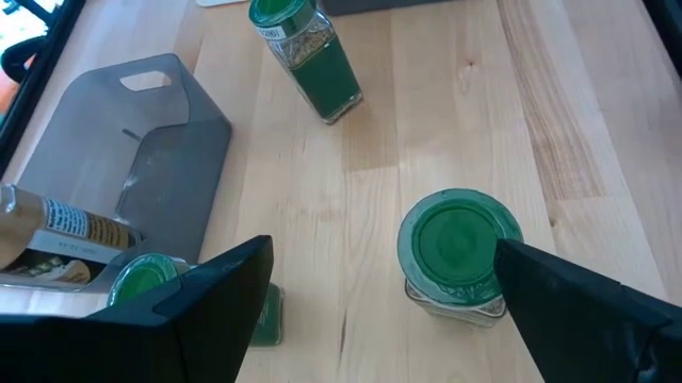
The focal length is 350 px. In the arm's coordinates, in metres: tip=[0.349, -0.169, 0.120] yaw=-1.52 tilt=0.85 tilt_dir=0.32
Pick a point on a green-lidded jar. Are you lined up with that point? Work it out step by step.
Green-lidded jar: at (455, 223)
Spot straight below the gripper: (419, 311)
Offset right in the image ≈ 0.026 m
Offset up in the image ≈ 0.016 m
Image right, in the arm's axes = (cos(yaw), sin(yaw)) = (cos(-1.52), sin(-1.52)) = (0.051, -0.999)
Image up, in the arm's axes = (-sin(yaw), cos(yaw)) = (0.999, 0.051)
Move = offset right × image right + offset up × image up = 0.026 × (0.051, -0.999) + 0.016 × (0.999, 0.051) = (0.017, -0.025) m
Target = tip + move = (0.349, -0.169) + (0.017, -0.025) = (0.366, -0.194) m
Length of the move = √(0.017² + (-0.025)²) = 0.030 m
Lined up (within 0.02 m)? 0.030 ≥ 0.02, so no
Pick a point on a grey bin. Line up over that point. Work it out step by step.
Grey bin: at (126, 161)
Spot straight below the gripper: (419, 311)
Offset right in the image ≈ -0.287 m
Offset up in the image ≈ 0.163 m
Image right, in the arm's axes = (cos(yaw), sin(yaw)) = (cos(-1.52), sin(-1.52)) = (0.051, -0.999)
Image up, in the arm's axes = (-sin(yaw), cos(yaw)) = (0.999, 0.051)
Move = offset right × image right + offset up × image up = -0.287 × (0.051, -0.999) + 0.163 × (0.999, 0.051) = (0.148, 0.295) m
Target = tip + move = (0.349, -0.169) + (0.148, 0.295) = (0.497, 0.126) m
Length of the move = √(0.148² + 0.295²) = 0.330 m
Lined up before the move (within 0.02 m)? 0.330 ≥ 0.02, so no
